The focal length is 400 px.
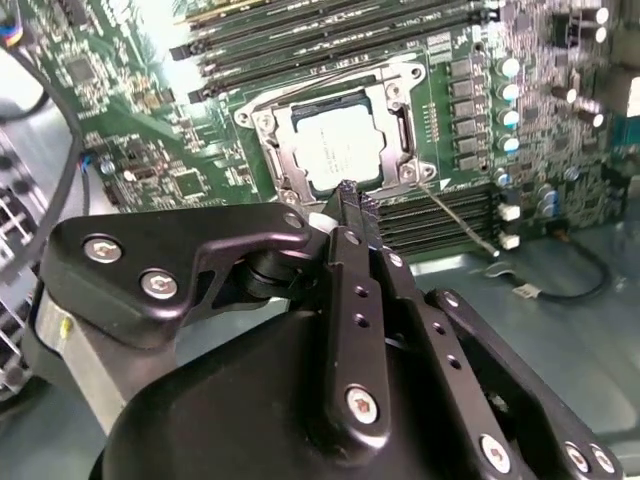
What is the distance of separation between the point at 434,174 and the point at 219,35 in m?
0.137

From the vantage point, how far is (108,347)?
0.221 ft

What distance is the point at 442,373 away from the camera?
0.253 ft

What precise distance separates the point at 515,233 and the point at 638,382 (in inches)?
3.80

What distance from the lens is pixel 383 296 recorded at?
108mm

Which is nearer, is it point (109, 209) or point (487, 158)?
point (487, 158)

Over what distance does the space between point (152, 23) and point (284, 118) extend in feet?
0.256

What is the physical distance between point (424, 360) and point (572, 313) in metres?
0.162

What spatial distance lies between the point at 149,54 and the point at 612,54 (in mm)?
232

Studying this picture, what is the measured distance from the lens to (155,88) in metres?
0.209

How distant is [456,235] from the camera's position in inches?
9.91

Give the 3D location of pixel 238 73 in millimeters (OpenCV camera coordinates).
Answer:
(-41, -84, 202)

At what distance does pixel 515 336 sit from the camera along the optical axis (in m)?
0.201

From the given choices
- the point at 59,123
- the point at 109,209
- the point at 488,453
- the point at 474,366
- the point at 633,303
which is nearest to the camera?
the point at 488,453

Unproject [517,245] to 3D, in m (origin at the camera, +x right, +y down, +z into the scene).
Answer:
(0.129, 0.005, 0.255)

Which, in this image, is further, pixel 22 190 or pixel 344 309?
pixel 22 190

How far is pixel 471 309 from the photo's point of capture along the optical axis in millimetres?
118

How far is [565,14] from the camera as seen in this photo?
7.30 inches

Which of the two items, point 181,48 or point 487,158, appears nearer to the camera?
point 181,48

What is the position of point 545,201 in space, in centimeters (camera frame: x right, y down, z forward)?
(13.4, -2.2, 23.2)

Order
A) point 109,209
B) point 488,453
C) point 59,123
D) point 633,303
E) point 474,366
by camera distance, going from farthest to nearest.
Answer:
1. point 109,209
2. point 59,123
3. point 633,303
4. point 474,366
5. point 488,453

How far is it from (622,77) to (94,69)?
262 mm

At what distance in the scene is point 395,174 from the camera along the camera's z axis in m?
0.225
